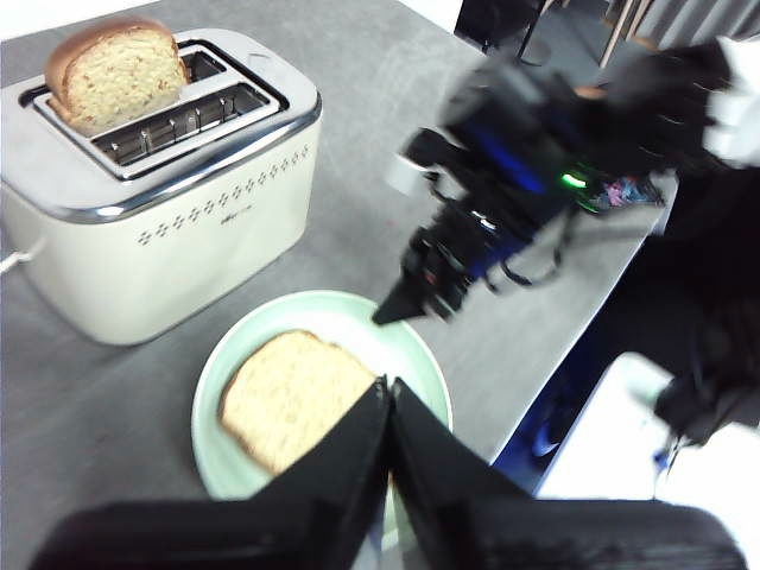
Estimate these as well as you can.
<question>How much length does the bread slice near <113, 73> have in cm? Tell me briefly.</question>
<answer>Somewhere around 10.1 centimeters.</answer>
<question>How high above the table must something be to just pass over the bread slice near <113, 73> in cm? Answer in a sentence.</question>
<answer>Its top is 22.7 centimeters up.</answer>
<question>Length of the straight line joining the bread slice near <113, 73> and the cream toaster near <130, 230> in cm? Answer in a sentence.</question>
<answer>That's roughly 12.7 centimeters.</answer>
